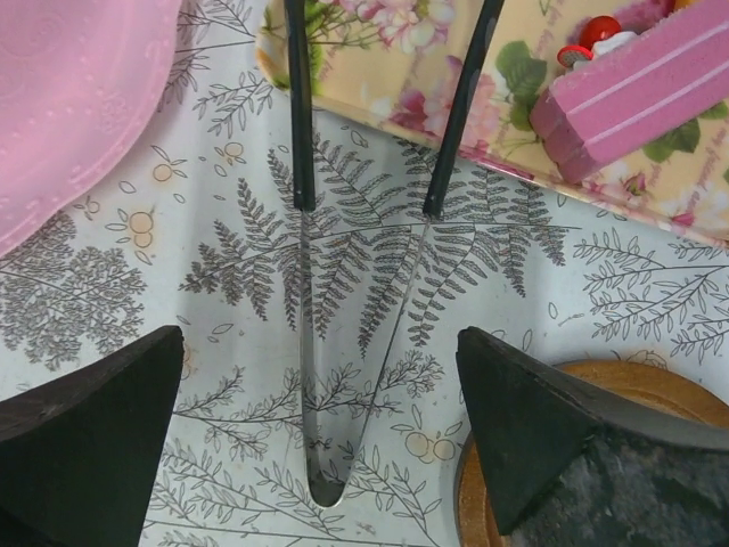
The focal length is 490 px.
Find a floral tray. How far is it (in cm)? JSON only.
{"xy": [704, 185], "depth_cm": 18.4}
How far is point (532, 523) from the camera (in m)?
0.10
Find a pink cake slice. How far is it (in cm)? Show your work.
Pixel: (609, 107)
Edge pixels: (626, 44), (672, 128)
Size in pixels = √((672 - 626)² + (128 - 44)²) = 96 px
True size ≈ 3.2 cm
Distance from the camera = focal length × true size / size in pixels = 490 × 3.2 / 96 = 16.3 cm
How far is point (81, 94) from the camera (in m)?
0.22
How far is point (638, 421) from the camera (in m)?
0.08
